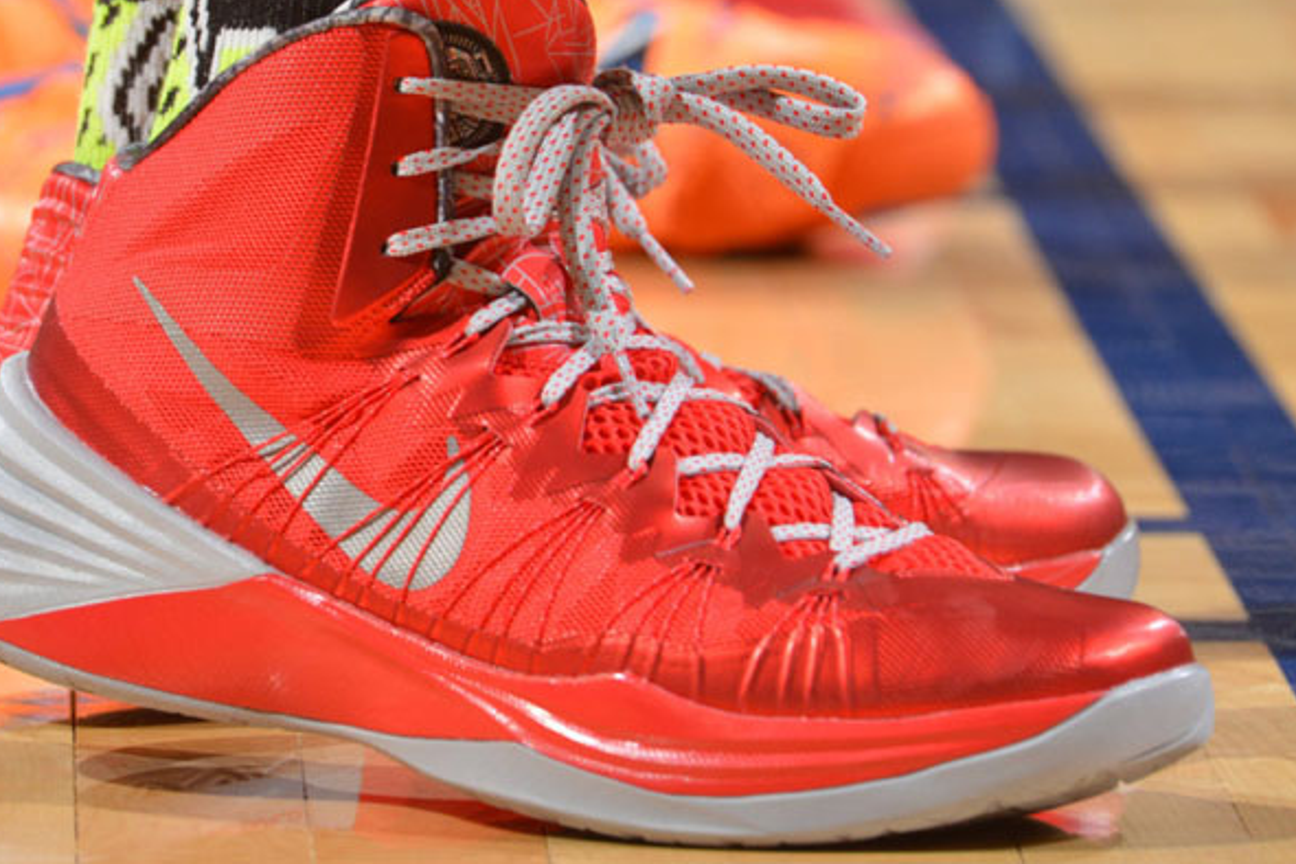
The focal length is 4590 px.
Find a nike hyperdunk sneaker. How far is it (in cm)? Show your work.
Location: (490, 472)
Opposite edges: (69, 275), (1163, 759)
Size in the image = √((1163 - 69)² + (759 - 275)²) = 1196 px
True size ≈ 28.4 cm
Distance from the camera = focal length × true size / size in the image = 4590 × 28.4 / 1196 = 109.0 cm
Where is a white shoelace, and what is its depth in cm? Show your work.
Location: (593, 198)
Opposite edges: (507, 84), (854, 566)
Size in the image = √((854 - 507)² + (566 - 84)²) = 594 px
True size ≈ 14.4 cm
Distance from the camera = focal length × true size / size in the image = 4590 × 14.4 / 594 = 111.3 cm
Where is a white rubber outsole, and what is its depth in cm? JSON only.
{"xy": [58, 514], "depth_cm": 110.2}
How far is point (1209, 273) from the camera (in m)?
1.568
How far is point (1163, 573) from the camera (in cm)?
125.6
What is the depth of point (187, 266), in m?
1.091
